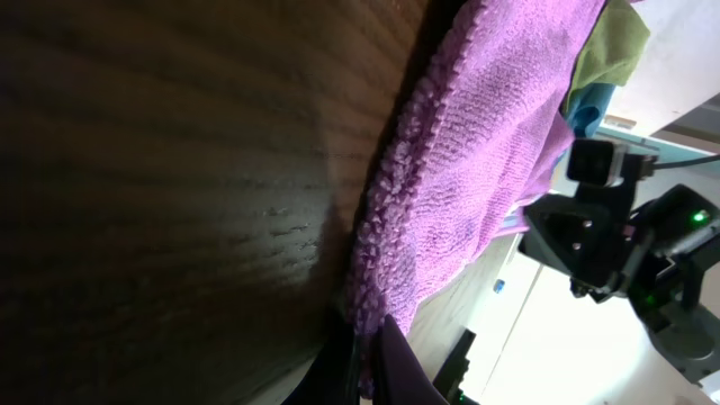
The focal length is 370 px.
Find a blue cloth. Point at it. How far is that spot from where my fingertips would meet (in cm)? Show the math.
Where the fingertips would meet: pixel (359, 332), depth ~ 9.5 cm
Blue cloth: pixel (591, 97), depth ~ 49.1 cm
Forward = object depth - fingertip depth = 49.1 - 9.5 = 39.6 cm
Right of the fingertips ~ 31.0 cm
Down from the fingertips ~ -17.8 cm
Total distance = sqrt(forward**2 + right**2 + down**2) = sqrt(39.6**2 + 31.0**2 + (-17.8)**2) = 53.3 cm
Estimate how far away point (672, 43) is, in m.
0.98
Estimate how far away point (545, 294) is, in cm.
326.0
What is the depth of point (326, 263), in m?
0.08
